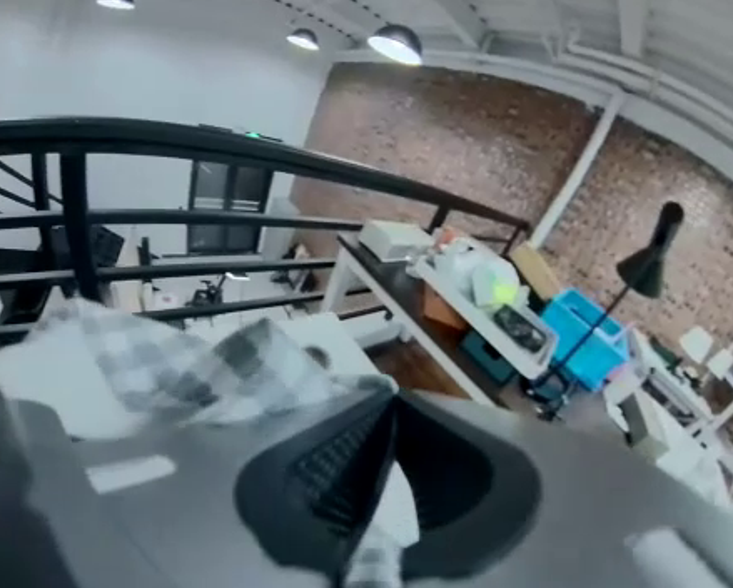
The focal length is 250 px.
Report the depth value at the point at x=475, y=283. I need it in feet. Number only. 1.8
How far away does the point at x=261, y=192 sit from the point where this was shot? I need it in feet. Number only. 19.9
Range to the point at x=468, y=77? I need it in feet. Number only. 8.0
Depth reading at the point at x=458, y=167? I need it in feet. Number only. 9.1
So how far away from us is the point at x=254, y=154 in this picture? I need it in feet. Number only. 1.9
What distance is the point at x=301, y=84 from the camera at? I need it in feet. Number only. 15.3
Not the pixel distance, the real one: how far is the point at x=468, y=77 from the point at x=458, y=167? I need it in feet. Number only. 4.2
